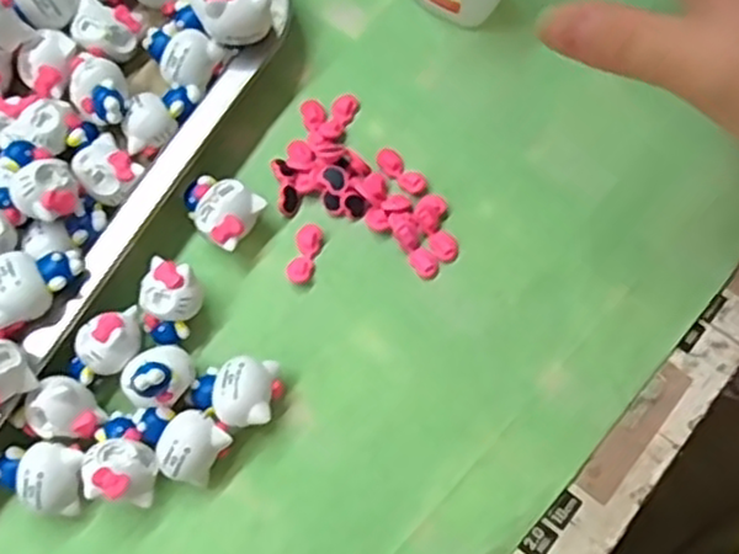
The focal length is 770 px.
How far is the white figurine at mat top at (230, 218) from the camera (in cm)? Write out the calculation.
Edge pixels: (190, 186), (251, 229)
True size ≈ 2.9 cm
Apparent size = √((251 - 190)² + (229 - 186)²) = 75 px
Depth = focal length × true size / apparent size = 770 × 2.9 / 75 = 29.8 cm
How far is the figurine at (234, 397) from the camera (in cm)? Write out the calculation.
Edge pixels: (187, 394), (283, 393)
True size ≈ 3.5 cm
Apparent size = √((283 - 187)² + (394 - 393)²) = 96 px
Depth = focal length × true size / apparent size = 770 × 3.5 / 96 = 28.1 cm
